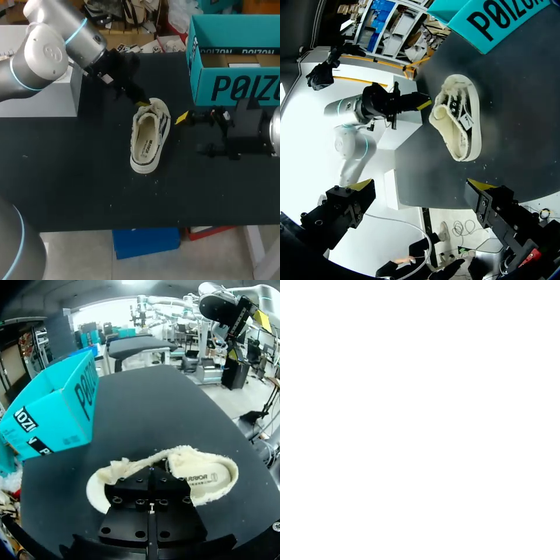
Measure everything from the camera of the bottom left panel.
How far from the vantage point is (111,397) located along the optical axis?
1.417ft

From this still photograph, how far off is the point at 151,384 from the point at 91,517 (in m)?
0.466

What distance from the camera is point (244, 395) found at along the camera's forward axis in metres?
1.552

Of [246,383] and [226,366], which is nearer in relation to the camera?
[226,366]

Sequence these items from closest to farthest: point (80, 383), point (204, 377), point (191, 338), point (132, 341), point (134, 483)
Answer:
point (134, 483) < point (80, 383) < point (132, 341) < point (204, 377) < point (191, 338)

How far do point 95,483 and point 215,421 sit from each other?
0.326 m

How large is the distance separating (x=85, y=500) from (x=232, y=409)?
71.46 inches

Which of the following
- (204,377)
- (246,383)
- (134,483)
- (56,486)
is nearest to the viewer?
(134,483)

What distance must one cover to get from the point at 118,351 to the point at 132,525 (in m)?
1.236

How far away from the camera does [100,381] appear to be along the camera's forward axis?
0.550 meters

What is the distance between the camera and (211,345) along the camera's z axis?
1.747 meters

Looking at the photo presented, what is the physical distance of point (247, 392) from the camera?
5.347 feet

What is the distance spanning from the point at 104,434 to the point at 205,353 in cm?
227.2

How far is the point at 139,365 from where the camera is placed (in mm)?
2628

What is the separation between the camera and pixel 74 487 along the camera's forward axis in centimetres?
20.9

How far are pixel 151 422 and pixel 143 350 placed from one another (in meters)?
1.017

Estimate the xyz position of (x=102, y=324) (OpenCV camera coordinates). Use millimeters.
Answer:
(-1489, -3538, 3429)

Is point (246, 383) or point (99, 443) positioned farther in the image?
point (246, 383)

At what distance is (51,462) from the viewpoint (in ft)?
0.836

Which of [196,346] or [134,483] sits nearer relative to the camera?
[134,483]

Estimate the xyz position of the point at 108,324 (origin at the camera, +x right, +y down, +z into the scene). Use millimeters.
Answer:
(-1275, -3551, 3489)

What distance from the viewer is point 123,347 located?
1.149 m

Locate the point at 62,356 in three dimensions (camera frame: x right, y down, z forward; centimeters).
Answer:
(-102.0, -81.9, 120.1)
